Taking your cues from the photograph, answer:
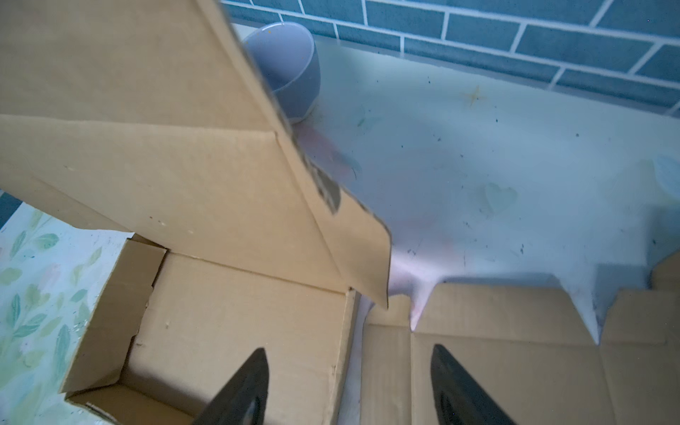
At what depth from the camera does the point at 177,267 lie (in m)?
0.33

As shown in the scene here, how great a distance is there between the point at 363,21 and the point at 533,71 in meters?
0.26

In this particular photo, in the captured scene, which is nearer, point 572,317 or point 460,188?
point 572,317

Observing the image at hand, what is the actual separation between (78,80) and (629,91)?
1.604 ft

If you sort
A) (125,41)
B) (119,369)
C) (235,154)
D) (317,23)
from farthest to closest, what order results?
(317,23)
(119,369)
(235,154)
(125,41)

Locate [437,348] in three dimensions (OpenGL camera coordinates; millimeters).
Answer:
(35, -45, -92)

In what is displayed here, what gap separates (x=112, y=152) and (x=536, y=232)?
1.143ft

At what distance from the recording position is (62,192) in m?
0.22

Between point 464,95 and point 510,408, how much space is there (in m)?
0.33

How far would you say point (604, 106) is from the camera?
0.28m

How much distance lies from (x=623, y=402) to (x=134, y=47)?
364 mm

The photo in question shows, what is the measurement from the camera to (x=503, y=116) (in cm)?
30.2

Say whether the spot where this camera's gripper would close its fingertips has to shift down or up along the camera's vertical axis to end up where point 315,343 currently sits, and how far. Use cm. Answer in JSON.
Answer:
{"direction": "down", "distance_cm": 7.2}

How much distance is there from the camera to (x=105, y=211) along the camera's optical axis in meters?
0.24

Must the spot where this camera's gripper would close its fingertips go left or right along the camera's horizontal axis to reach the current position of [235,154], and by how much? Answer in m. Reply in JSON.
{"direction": "left", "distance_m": 0.041}

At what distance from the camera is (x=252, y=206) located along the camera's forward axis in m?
0.13

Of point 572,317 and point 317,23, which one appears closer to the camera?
point 572,317

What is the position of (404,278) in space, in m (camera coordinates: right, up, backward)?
(0.064, -0.058, -0.263)

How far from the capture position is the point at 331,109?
0.36 meters

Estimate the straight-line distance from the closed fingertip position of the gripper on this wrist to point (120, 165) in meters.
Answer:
0.15

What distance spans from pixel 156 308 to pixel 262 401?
1.047ft

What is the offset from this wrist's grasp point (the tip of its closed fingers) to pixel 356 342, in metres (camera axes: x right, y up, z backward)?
(0.012, -0.067, -0.157)

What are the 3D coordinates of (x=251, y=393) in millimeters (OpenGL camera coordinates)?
(-30, -51, -77)

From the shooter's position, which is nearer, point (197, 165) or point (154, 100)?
point (154, 100)

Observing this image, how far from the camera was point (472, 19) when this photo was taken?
12.09 inches

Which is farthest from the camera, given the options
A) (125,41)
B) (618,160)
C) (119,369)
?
(119,369)

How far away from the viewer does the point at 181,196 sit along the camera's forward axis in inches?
5.93
